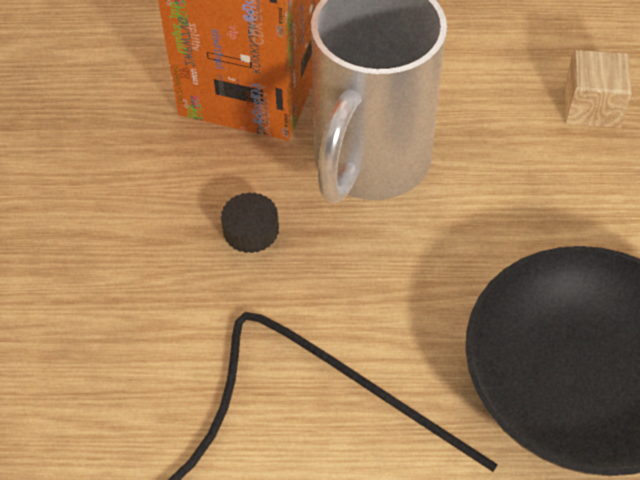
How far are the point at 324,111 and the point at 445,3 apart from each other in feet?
0.572

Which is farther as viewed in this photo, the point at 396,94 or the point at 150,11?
the point at 150,11

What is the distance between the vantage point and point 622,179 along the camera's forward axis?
0.618 metres

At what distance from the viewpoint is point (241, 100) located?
0.619m

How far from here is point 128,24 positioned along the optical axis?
694mm

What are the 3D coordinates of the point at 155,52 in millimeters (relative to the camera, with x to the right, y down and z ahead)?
(-103, -117, 680)

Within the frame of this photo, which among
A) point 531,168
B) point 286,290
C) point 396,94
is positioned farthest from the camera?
point 531,168

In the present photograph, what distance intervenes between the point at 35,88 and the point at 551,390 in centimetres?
35.6

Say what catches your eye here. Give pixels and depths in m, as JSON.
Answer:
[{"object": "cap", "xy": [250, 222], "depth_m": 0.587}, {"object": "mug", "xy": [375, 97], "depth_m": 0.542}]

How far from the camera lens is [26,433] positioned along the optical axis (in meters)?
0.532

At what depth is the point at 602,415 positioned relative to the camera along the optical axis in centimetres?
53.0

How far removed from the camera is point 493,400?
52.1cm

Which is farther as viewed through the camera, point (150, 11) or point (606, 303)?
point (150, 11)

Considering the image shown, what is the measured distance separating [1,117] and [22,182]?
53mm

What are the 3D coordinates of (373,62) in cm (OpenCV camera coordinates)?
(3.0, -10.0, 61.4)

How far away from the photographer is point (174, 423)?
1.754 ft

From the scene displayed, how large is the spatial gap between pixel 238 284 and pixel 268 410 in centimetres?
7.6

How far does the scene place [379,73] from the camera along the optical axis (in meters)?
0.528
